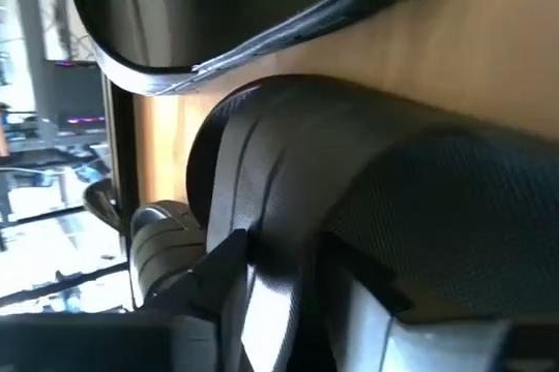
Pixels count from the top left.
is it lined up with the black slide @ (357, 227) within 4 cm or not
Yes
